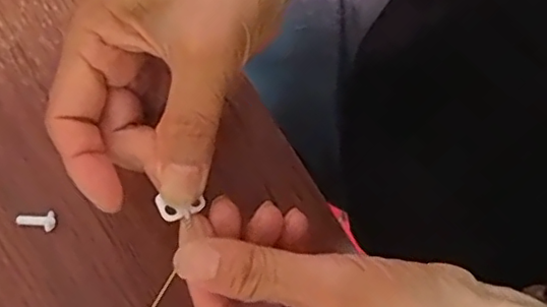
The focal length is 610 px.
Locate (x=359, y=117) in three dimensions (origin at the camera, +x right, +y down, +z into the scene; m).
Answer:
(0.058, -0.025, 0.441)

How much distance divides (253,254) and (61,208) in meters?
0.134

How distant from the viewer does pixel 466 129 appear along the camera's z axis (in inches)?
16.37

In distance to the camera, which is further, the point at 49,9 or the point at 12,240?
the point at 49,9

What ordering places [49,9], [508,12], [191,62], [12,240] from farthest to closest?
[508,12] > [49,9] > [12,240] > [191,62]

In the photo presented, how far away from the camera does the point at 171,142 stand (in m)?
0.228

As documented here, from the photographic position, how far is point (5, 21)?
33.4 cm

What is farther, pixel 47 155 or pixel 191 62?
pixel 47 155

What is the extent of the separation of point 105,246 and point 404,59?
0.799 ft

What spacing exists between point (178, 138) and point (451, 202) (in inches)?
9.23

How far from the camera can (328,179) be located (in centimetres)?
44.1

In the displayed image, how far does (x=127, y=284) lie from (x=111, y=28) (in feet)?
0.456

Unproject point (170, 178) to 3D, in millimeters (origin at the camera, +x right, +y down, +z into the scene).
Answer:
(-40, 10, 232)

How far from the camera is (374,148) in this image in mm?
436

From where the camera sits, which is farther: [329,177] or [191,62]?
[329,177]

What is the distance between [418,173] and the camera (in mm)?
422

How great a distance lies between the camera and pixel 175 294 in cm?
30.8

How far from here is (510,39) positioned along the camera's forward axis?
414 mm

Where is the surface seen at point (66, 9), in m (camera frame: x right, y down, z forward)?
(-0.119, -0.083, 0.339)

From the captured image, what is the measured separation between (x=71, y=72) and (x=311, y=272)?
12.0cm

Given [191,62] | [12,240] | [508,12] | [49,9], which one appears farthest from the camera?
[508,12]

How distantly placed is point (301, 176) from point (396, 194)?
113mm

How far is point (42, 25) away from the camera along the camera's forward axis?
33.5 centimetres
